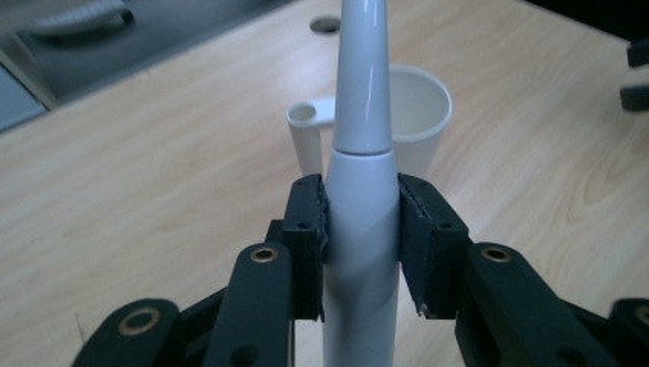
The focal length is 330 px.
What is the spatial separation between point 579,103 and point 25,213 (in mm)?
574

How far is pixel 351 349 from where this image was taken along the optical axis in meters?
0.103

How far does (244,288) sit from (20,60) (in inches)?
65.44

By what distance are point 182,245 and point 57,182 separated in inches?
6.45

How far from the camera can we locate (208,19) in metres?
1.616

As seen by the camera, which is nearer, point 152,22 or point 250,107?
point 250,107

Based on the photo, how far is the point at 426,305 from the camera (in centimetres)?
8.0

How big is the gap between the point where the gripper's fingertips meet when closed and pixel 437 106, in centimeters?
16.8

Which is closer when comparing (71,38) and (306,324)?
(306,324)

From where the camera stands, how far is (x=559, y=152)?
321mm

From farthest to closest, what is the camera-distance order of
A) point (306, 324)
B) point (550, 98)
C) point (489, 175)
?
point (550, 98) → point (489, 175) → point (306, 324)

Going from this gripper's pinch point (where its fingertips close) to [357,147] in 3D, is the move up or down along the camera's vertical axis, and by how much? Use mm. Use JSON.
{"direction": "up", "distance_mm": 17}

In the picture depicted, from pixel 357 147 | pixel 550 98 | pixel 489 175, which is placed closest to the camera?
pixel 357 147

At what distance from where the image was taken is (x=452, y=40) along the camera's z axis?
0.430 m

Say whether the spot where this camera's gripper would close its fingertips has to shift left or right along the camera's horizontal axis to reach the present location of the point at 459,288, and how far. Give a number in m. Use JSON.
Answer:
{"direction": "right", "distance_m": 0.021}

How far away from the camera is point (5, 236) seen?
0.987ft

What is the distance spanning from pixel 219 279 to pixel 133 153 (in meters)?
0.180

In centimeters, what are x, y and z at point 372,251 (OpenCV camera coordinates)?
(1.3, 1.9, 9.2)

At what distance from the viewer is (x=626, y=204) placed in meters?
0.285

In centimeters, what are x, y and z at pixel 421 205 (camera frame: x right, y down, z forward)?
(2.5, 0.6, 8.5)

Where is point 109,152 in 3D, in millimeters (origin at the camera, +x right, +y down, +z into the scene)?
(-230, -34, 353)

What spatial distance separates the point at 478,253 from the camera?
71mm

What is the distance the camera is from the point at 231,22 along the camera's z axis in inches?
62.55

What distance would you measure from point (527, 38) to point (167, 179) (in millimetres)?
466

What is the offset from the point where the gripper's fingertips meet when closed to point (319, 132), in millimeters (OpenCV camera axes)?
(-14, -44, 124)

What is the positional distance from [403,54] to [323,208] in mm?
382

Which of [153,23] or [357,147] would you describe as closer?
[357,147]
